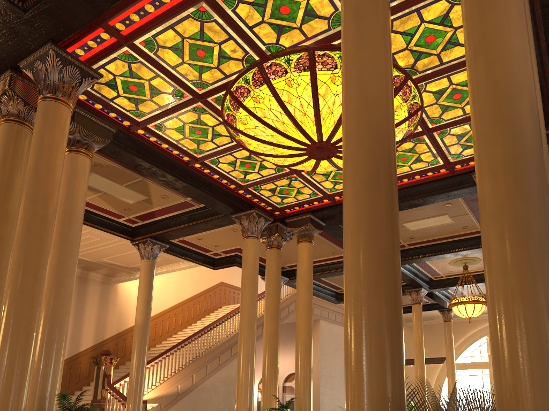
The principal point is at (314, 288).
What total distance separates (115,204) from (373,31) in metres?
8.45

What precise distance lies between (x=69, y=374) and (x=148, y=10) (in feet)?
40.7

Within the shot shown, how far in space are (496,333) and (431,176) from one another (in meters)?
7.17

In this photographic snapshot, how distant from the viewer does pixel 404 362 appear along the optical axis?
2671 mm

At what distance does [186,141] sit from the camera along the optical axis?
7.69 metres

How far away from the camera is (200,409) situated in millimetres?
14038

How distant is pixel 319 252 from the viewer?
527 inches

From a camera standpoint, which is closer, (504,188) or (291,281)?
(504,188)

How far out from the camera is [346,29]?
3.19 metres

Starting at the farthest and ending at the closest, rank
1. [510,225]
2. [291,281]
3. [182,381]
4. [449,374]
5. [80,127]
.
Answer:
[449,374], [291,281], [182,381], [80,127], [510,225]

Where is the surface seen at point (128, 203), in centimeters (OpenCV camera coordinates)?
(-394, -184, 1001)

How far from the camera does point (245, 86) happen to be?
613cm

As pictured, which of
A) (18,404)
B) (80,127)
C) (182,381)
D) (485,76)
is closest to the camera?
(485,76)

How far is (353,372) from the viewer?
102 inches

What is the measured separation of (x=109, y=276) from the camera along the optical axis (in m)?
16.1

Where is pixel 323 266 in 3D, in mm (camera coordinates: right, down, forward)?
(374, -672, 14457)

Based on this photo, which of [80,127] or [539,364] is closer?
[539,364]

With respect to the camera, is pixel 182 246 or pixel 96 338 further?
pixel 96 338

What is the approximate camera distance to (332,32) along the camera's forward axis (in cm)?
546

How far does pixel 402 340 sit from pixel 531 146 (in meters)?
1.22

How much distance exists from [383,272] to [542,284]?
32.8 inches

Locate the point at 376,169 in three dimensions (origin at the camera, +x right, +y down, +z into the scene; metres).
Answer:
(0.39, -0.73, 2.84)

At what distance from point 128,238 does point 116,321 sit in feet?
19.3
